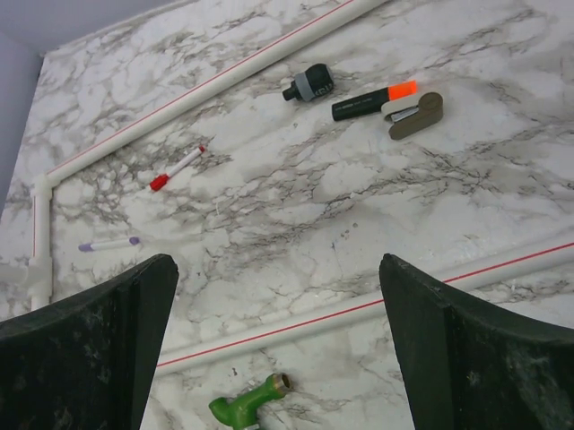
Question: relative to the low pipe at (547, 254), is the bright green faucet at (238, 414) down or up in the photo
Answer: Down

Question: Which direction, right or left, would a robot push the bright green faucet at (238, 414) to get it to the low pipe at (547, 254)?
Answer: Right

